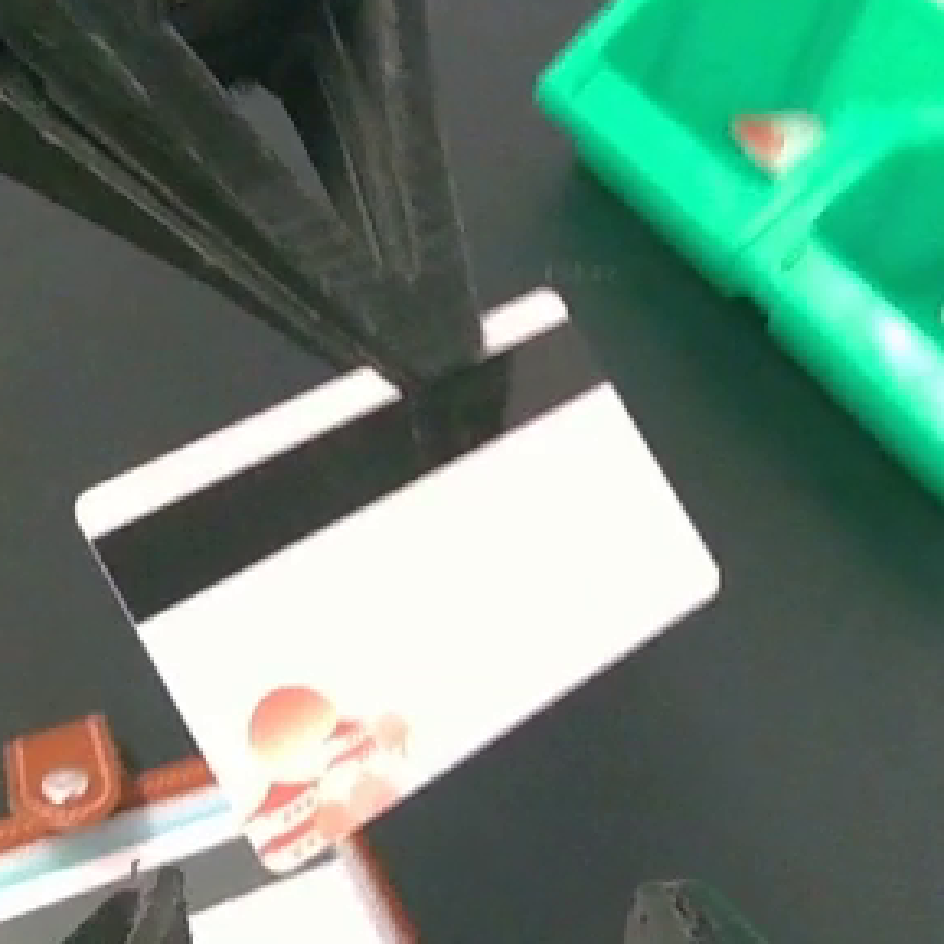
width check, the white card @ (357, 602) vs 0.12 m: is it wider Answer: No.
